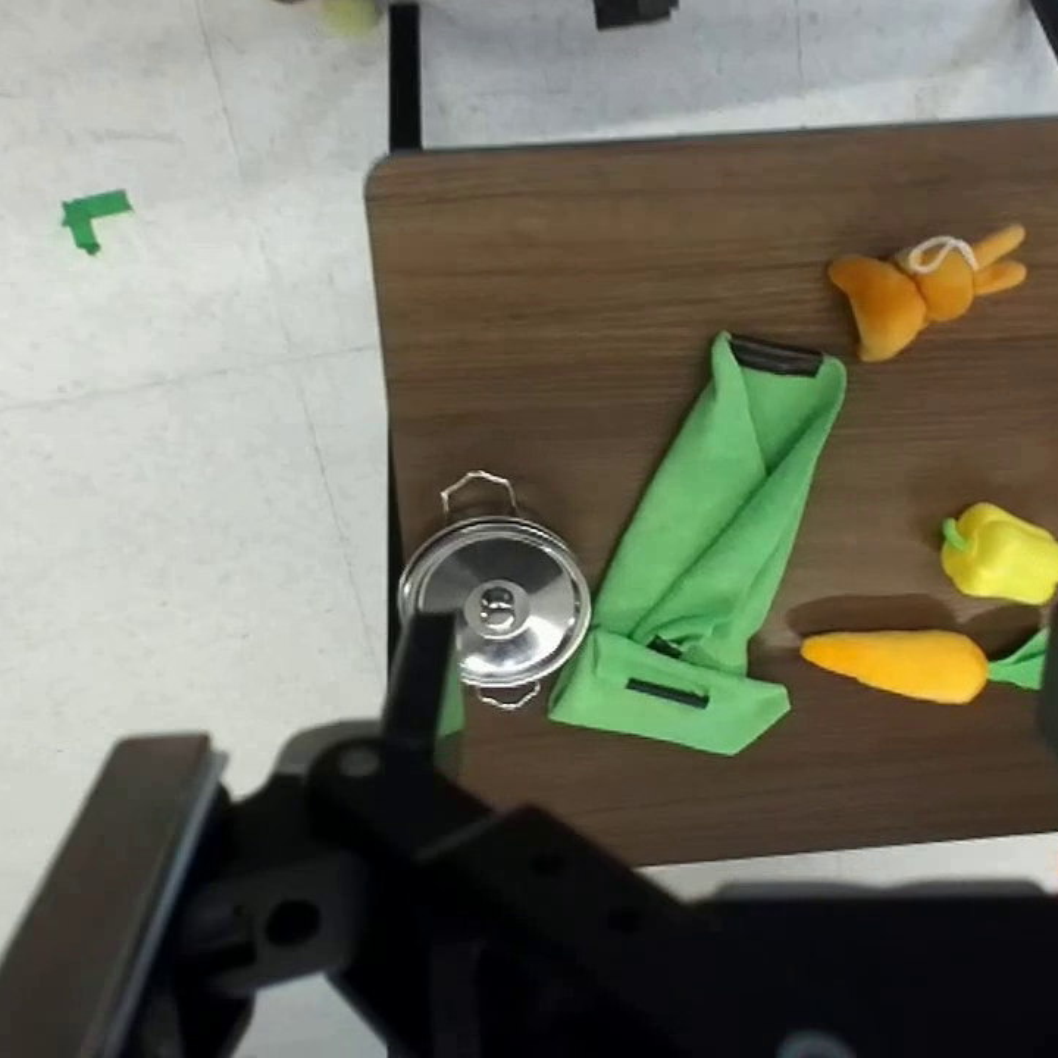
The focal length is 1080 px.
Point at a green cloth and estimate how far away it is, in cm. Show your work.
Pixel: (716, 545)
Edge pixels: (661, 741), (745, 339)
Apparent size = √((745 − 661)² + (741 − 339)²) = 411 px
Physical size ≈ 23.7 cm
Distance from the camera = focal length × physical size ÷ apparent size = 1080 × 23.7 ÷ 411 = 62.3 cm
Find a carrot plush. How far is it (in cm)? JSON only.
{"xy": [904, 666], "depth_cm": 63.1}
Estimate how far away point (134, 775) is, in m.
0.111
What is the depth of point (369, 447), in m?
1.360
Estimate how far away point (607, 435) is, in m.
0.577
